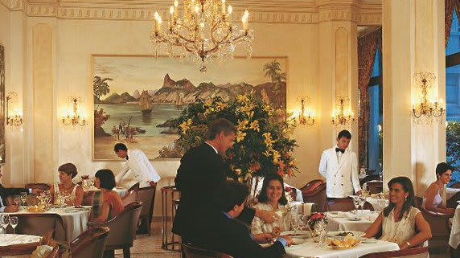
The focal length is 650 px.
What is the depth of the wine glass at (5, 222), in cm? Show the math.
Endpoints: (5, 214), (5, 233)
Actual size ≈ 18.2 cm
Size in pixels = 233 − 214 = 19 px
Depth = focal length × actual size / size in pixels = 650 × 18.2 / 19 = 622.6 cm
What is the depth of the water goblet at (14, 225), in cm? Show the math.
Endpoints: (14, 215), (14, 233)
Actual size ≈ 16.9 cm
Size in pixels = 233 − 215 = 18 px
Depth = focal length × actual size / size in pixels = 650 × 16.9 / 18 = 610.3 cm
